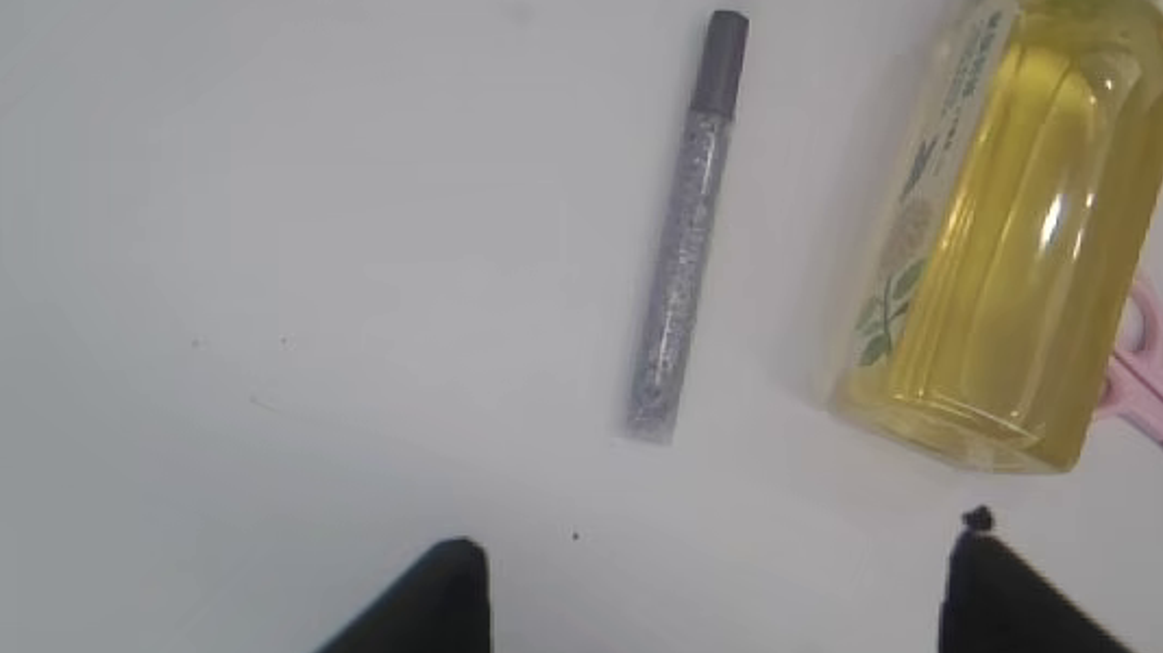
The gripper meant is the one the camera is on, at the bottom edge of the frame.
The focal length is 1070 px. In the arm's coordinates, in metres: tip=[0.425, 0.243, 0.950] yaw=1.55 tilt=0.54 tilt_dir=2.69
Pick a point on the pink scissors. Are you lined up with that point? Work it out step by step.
Pink scissors: at (1148, 395)
Going straight down, the gripper lands at: (547, 537)
Error right in the picture ~ 0.186 m
Error up in the picture ~ 0.044 m
Picture right, in the arm's axes = (cos(yaw), sin(yaw)) = (cos(1.55), sin(1.55)) = (0.021, 1.000)
Picture up, in the arm's axes = (-sin(yaw), cos(yaw)) = (-1.000, 0.021)
Move = error right * picture right + error up * picture up = 0.186 * (0.021, 1.000) + 0.044 * (-1.000, 0.021) = (-0.040, 0.187) m
Target = tip + move = (0.425, 0.243) + (-0.040, 0.187) = (0.385, 0.430) m
Distance to move = sqrt((-0.040)**2 + 0.187**2) = 0.191 m
Lined up (within 0.02 m)? 0.191 >= 0.02, so no
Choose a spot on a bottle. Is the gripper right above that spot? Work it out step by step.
Bottle: at (1033, 170)
Going straight down, the gripper lands at: (547, 537)
Error right in the picture ~ 0.119 m
Error up in the picture ~ 0.098 m
Picture right, in the arm's axes = (cos(yaw), sin(yaw)) = (cos(1.55), sin(1.55)) = (0.021, 1.000)
Picture up, in the arm's axes = (-sin(yaw), cos(yaw)) = (-1.000, 0.021)
Move = error right * picture right + error up * picture up = 0.119 * (0.021, 1.000) + 0.098 * (-1.000, 0.021) = (-0.096, 0.121) m
Target = tip + move = (0.425, 0.243) + (-0.096, 0.121) = (0.329, 0.364) m
Distance to move = sqrt((-0.096)**2 + 0.121**2) = 0.154 m
Lined up (within 0.02 m)? 0.154 >= 0.02, so no
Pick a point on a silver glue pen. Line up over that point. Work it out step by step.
Silver glue pen: at (676, 292)
Going straight down, the gripper lands at: (547, 537)
Error right in the picture ~ 0.034 m
Error up in the picture ~ 0.069 m
Picture right, in the arm's axes = (cos(yaw), sin(yaw)) = (cos(1.55), sin(1.55)) = (0.021, 1.000)
Picture up, in the arm's axes = (-sin(yaw), cos(yaw)) = (-1.000, 0.021)
Move = error right * picture right + error up * picture up = 0.034 * (0.021, 1.000) + 0.069 * (-1.000, 0.021) = (-0.068, 0.035) m
Target = tip + move = (0.425, 0.243) + (-0.068, 0.035) = (0.357, 0.278) m
Distance to move = sqrt((-0.068)**2 + 0.035**2) = 0.076 m
Lined up to begin with (within 0.02 m)? 0.076 >= 0.02, so no
